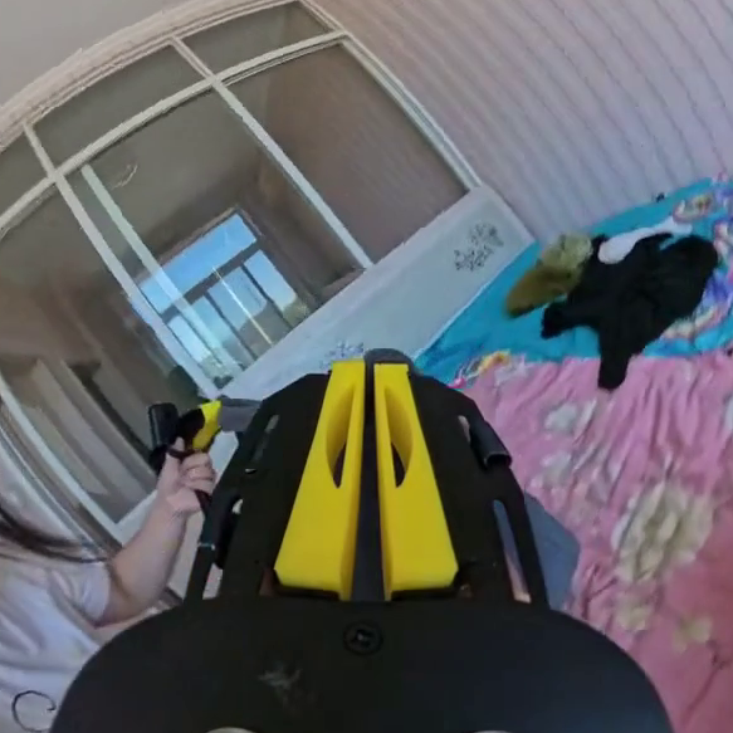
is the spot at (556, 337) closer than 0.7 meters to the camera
no
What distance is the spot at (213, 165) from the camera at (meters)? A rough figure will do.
approximately 1.61 meters
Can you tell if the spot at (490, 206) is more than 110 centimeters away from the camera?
yes
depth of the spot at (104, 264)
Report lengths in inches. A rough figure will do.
approximately 57 inches
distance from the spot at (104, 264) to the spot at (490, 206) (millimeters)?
approximately 2132 millimeters
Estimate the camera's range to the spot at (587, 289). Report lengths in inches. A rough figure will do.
approximately 40 inches
